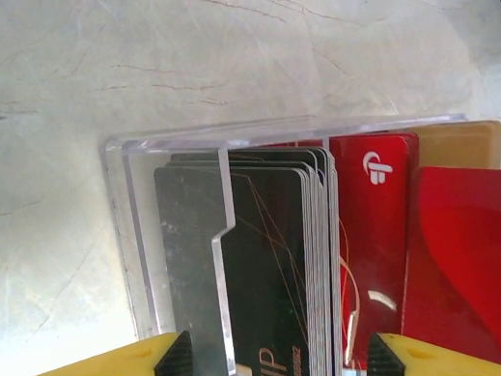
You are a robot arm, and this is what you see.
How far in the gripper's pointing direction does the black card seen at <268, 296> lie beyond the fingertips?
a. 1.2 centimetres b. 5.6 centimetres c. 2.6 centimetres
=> c
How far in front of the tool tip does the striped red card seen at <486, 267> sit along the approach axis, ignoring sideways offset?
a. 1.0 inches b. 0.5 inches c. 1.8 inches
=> a
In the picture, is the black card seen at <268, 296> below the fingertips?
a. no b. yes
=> a
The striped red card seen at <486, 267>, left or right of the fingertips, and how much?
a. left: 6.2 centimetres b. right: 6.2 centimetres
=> b
